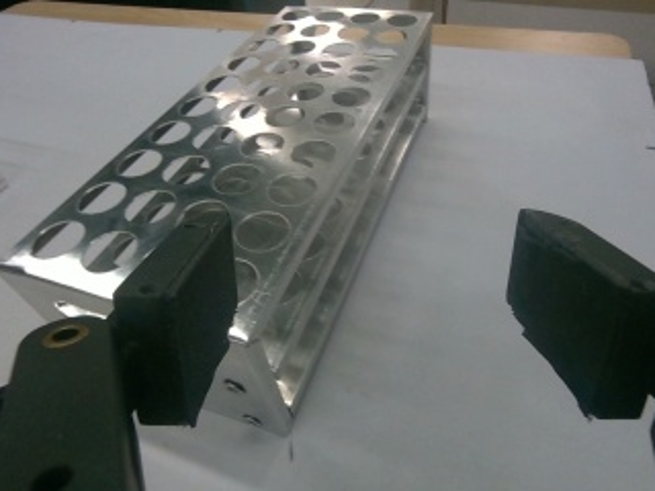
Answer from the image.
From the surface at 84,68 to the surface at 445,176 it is 37.3 centimeters.
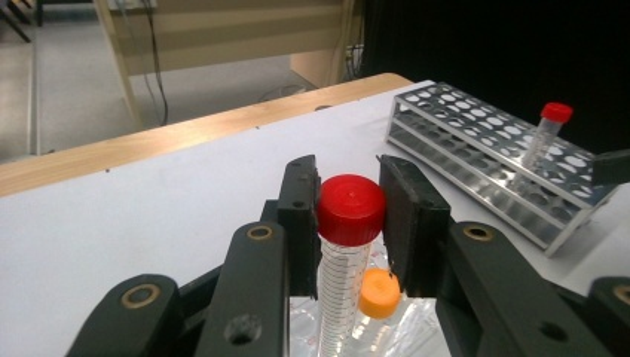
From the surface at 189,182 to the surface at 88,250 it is 11.9 centimeters.
